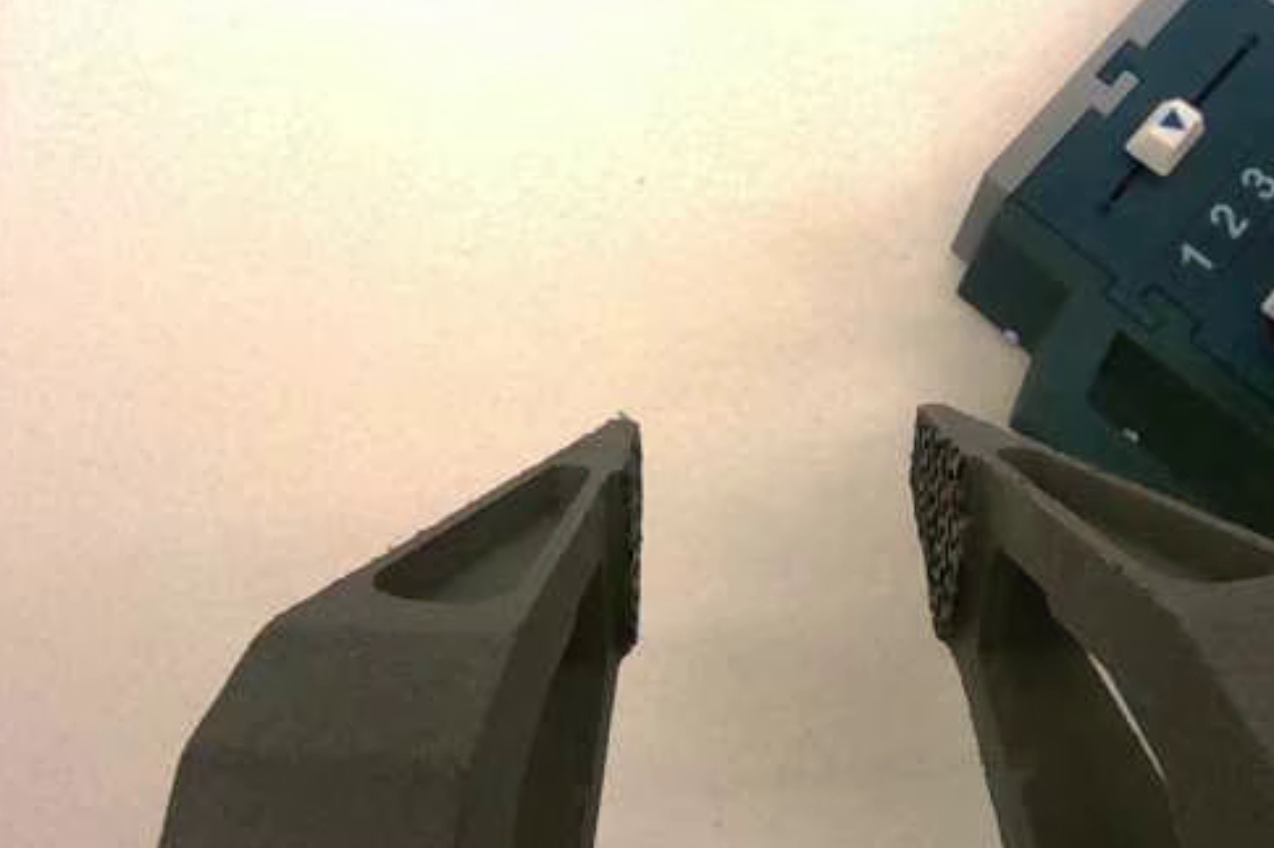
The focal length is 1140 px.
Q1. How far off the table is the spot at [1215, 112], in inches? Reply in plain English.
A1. Measured up from the table, the spot at [1215, 112] is at 3.5 inches.

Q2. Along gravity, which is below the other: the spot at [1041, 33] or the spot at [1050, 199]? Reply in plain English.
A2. Of the spot at [1041, 33] and the spot at [1050, 199], the spot at [1041, 33] is lower.

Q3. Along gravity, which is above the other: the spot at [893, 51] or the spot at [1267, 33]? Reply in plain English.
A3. The one that's higher is the spot at [1267, 33].

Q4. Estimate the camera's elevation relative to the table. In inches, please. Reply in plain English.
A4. The camera is 16.0 inches above the table.

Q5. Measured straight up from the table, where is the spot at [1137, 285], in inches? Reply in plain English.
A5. The spot at [1137, 285] is 3.5 inches above the table.

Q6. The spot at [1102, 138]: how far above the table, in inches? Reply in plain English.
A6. The spot at [1102, 138] is 3.5 inches above the table.

